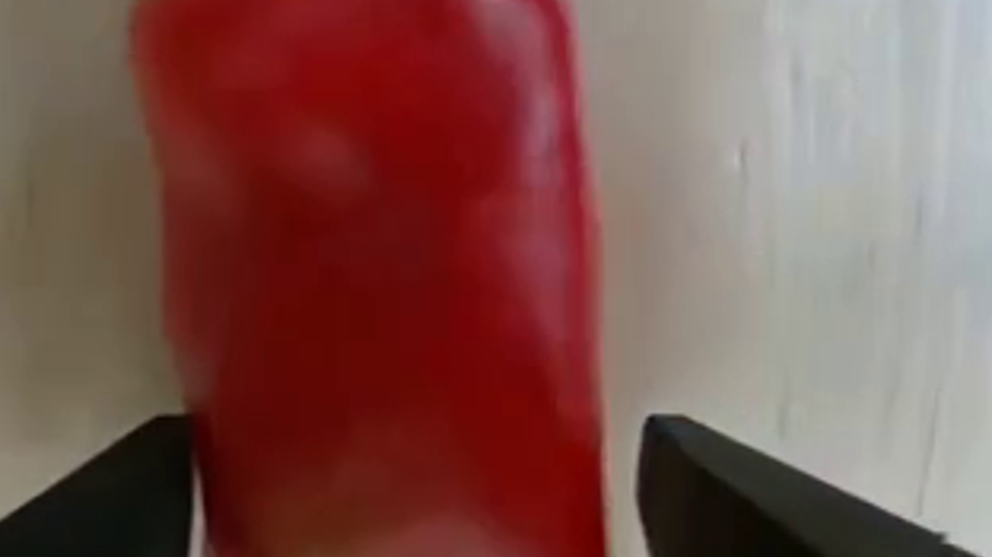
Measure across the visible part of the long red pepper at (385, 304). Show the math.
Actual size ~ 3.5 cm
Opposite edges: (171, 329), (591, 281)
Size in pixels = sqrt((591 - 171)**2 + (329 - 281)**2) = 423 px
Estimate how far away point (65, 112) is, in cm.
10.5
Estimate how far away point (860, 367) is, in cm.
12.3
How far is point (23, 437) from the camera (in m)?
0.114
